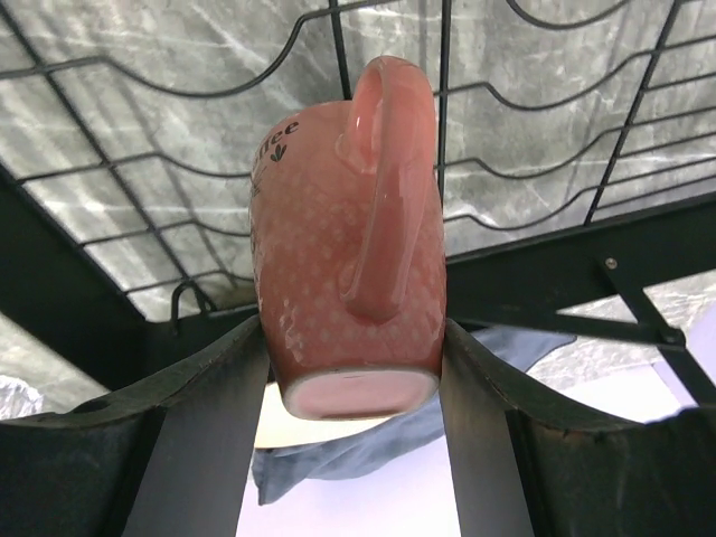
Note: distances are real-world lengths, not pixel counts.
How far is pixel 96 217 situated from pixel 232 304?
7.9 cm

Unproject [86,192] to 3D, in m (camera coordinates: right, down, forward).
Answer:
(-0.123, -0.032, 0.191)

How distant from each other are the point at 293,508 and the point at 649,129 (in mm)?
543

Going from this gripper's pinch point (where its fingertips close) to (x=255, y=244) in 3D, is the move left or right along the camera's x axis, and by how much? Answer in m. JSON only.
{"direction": "left", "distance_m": 0.027}

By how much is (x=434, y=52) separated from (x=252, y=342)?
0.445ft

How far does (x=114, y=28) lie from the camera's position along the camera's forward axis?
0.482 feet

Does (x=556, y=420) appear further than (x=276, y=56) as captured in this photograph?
No

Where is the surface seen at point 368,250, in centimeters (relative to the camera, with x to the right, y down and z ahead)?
(0.0, -0.4, 9.9)

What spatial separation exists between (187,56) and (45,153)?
72 millimetres

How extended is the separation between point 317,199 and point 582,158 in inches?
7.36

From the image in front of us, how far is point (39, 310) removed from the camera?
161mm

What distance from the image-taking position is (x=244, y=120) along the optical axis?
0.182 m

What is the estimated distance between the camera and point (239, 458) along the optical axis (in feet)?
0.361

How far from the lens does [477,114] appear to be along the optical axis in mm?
206

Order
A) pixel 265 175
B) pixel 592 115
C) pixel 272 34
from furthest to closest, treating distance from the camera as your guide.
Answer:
1. pixel 592 115
2. pixel 272 34
3. pixel 265 175

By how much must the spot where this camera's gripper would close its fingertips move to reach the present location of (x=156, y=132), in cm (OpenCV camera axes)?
(-8.0, -7.3, 2.8)

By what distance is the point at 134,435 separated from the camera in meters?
0.062

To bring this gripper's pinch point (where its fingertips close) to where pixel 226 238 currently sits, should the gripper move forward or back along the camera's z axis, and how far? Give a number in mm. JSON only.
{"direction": "forward", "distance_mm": 81}

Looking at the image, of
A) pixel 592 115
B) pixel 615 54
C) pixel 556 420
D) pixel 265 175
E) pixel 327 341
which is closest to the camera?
pixel 556 420

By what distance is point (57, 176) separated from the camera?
0.182 metres

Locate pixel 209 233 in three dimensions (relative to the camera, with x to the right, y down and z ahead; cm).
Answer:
(-8.0, -1.7, 22.5)

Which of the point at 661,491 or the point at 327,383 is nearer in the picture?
the point at 661,491

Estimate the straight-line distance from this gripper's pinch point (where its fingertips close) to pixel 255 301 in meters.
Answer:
0.139

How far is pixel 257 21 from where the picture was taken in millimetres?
155

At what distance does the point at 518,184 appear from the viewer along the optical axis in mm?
246

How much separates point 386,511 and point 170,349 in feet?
1.351

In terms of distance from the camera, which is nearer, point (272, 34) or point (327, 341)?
point (327, 341)
